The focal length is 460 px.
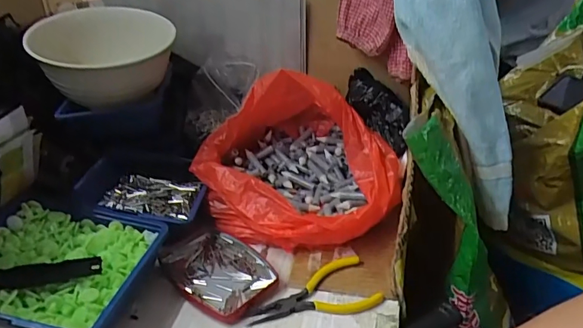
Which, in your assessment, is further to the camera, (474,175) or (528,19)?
(528,19)

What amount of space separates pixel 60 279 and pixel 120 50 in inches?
11.84

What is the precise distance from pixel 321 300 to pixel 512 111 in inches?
15.99

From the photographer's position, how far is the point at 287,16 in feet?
1.991

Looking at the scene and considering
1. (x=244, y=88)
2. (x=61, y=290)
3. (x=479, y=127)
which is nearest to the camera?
(x=61, y=290)

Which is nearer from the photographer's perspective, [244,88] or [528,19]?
[244,88]

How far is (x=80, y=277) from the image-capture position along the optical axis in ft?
1.370

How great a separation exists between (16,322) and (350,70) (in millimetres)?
507

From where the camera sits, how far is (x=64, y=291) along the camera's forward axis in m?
0.408

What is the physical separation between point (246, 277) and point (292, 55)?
0.339 metres

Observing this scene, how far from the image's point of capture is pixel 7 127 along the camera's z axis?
1.361 ft

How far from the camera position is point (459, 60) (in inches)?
17.46

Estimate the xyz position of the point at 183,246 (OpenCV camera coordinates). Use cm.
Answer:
(-11.9, 9.2, 51.2)

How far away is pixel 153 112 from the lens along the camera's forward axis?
57.3 cm

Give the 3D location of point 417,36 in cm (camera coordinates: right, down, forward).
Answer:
(12.1, -12.3, 44.5)

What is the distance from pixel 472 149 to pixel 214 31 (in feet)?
1.226

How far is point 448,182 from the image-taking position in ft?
1.383

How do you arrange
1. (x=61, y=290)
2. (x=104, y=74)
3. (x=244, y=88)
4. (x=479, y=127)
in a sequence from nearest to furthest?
(x=61, y=290) < (x=479, y=127) < (x=104, y=74) < (x=244, y=88)

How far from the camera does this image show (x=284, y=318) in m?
0.421

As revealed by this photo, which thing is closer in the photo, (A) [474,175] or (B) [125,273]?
(B) [125,273]

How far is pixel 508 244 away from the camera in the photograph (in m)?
0.613

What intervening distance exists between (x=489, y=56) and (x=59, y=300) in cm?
45.2

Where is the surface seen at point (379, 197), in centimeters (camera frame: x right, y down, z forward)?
(9.4, 3.6, 49.2)
